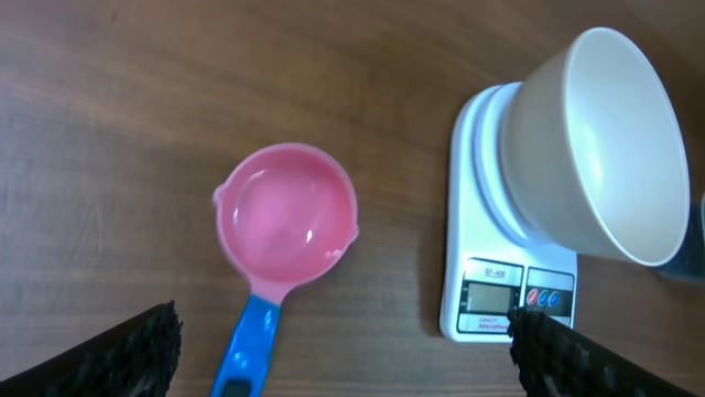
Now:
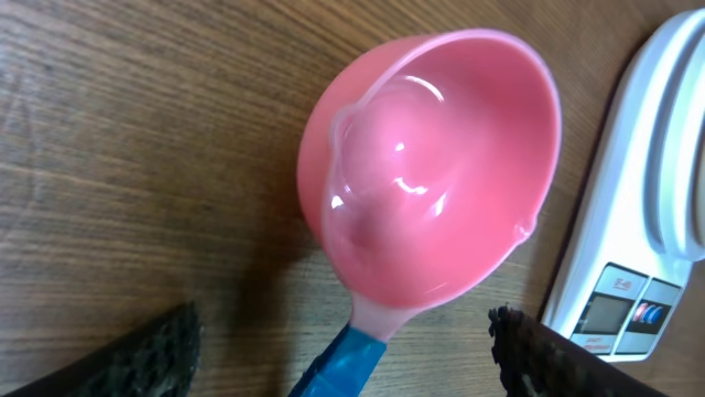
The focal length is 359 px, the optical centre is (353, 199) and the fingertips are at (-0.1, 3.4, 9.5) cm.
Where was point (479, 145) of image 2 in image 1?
[327, 200]
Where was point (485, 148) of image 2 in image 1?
[331, 201]
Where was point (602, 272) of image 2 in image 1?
[466, 264]
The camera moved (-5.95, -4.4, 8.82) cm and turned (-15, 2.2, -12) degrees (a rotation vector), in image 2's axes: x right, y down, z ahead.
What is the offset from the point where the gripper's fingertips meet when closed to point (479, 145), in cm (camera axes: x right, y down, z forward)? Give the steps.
In image 1: (327, 200)
Lens distortion: small
Corrected for the turn = (327, 200) rotated by (15, -2.2, 12) degrees = (322, 97)
Parallax in x = 322 − 479 = -157 px
Pixels from centre = 322 − 353 = -31 px
Depth = (focal length × move right − pixels from centre × move ahead) ÷ parallax = (359 × (-5.95) − (-31) × 8.82) ÷ (-157) = (-2136.05 − (-273.42)) ÷ (-157) = -1862.63 ÷ (-157) = 11.9 cm
Right of the camera = (x − centre x) × depth ÷ focal length = (479 − 353) × 11.9 ÷ 359 = 4.2 cm
Down from the camera = (y − centre y) × depth ÷ focal length = (145 − 199) × 11.9 ÷ 359 = -1.8 cm
From the fingertips = (right, down, depth) − fingertips = (4.2, -1.8, 11.9) − (-0.1, 3.4, 9.5) = (4.3, -5.2, 2.4) cm
Would closing now pinch that exact spot? no
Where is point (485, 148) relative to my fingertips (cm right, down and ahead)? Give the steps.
In image 1: (331, 201)
Lens distortion: small
Corrected for the turn = (331, 201) rotated by (15, -2.2, 12) degrees = (326, 99)
Parallax in x = 326 − 485 = -159 px
Pixels from centre = 326 − 353 = -27 px
Depth = (focal length × move right − pixels from centre × move ahead) ÷ parallax = (359 × (-5.95) − (-27) × 8.82) ÷ (-159) = (-2136.05 − (-238.14)) ÷ (-159) = -1897.91 ÷ (-159) = 11.9 cm
Right of the camera = (x − centre x) × depth ÷ focal length = (485 − 353) × 11.9 ÷ 359 = 4.4 cm
Down from the camera = (y − centre y) × depth ÷ focal length = (148 − 199) × 11.9 ÷ 359 = -1.7 cm
From the fingertips = (right, down, depth) − fingertips = (4.4, -1.7, 11.9) − (-0.1, 3.4, 9.5) = (4.5, -5.1, 2.4) cm
Would closing now pinch that exact spot? no
